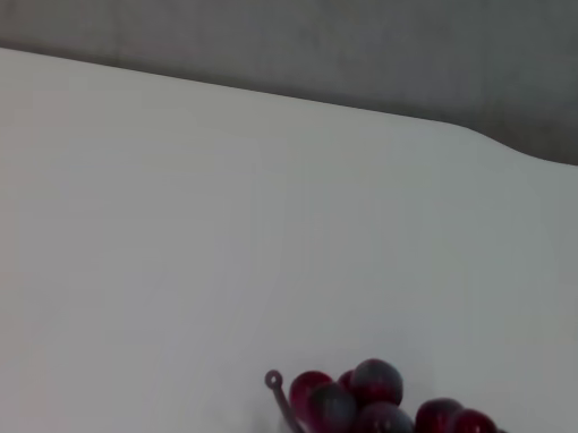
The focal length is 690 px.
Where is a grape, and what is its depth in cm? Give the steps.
Pixel: (375, 382)
Endpoints: (350, 383), (401, 383)
Size in pixels = 401 - 350 = 51 px
Physical size ~ 1.6 cm
Depth = focal length * physical size / size in pixels = 690 * 1.6 / 51 = 21.6 cm
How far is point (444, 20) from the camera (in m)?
0.407
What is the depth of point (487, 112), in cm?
43.9
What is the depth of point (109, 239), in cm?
32.8
